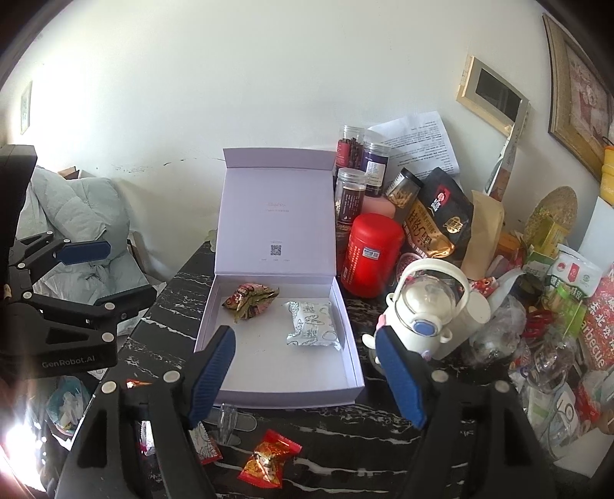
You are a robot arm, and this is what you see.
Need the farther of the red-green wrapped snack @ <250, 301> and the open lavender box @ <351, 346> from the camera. red-green wrapped snack
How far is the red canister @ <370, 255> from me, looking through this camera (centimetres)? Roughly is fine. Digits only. 42
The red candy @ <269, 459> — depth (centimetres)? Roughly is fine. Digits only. 20
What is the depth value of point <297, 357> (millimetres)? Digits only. 353
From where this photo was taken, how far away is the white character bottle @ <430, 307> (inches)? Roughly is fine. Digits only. 10
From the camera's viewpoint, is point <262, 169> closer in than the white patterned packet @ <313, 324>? No
